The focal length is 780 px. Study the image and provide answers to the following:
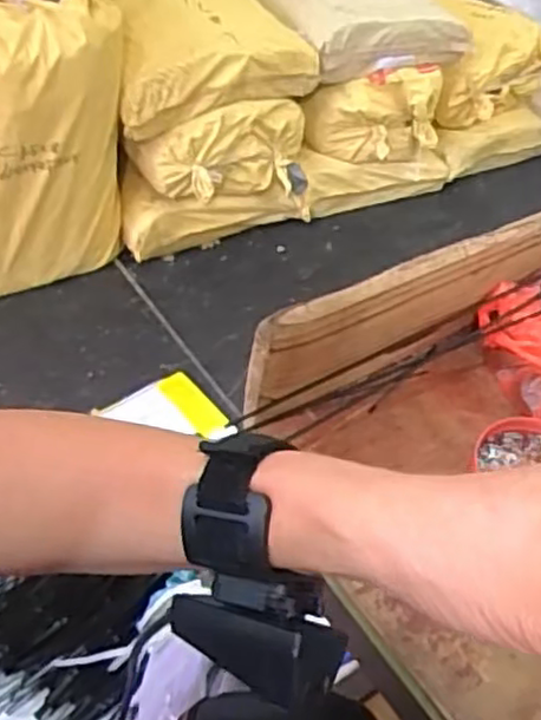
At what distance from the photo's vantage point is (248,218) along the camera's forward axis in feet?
6.324

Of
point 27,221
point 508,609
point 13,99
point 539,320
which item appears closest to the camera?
point 508,609

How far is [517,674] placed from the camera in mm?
404

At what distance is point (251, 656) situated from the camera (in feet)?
0.972

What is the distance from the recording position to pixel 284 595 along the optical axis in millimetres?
296

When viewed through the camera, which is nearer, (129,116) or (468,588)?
(468,588)

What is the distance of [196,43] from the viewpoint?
1.665m

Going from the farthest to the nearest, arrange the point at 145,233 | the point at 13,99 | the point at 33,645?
the point at 145,233
the point at 13,99
the point at 33,645

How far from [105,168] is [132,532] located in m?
1.450

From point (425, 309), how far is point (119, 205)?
1386mm

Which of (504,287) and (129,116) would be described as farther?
(129,116)

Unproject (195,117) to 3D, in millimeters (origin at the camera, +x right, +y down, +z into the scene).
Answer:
(-160, -519, 1676)

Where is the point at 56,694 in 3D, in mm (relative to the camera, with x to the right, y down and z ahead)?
(-299, 468, 1104)

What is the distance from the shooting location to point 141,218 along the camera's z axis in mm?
1776

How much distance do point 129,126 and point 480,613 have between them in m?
1.532

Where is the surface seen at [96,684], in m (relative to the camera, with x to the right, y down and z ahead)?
(-0.245, 0.457, 1.112)

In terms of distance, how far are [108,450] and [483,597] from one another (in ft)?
0.514

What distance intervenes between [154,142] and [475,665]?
147.0 centimetres

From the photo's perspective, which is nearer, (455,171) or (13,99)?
(13,99)

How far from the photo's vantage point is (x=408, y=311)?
512 millimetres

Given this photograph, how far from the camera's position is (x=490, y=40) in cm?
205.0

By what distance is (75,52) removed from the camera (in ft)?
4.712

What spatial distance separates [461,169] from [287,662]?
2.072 metres
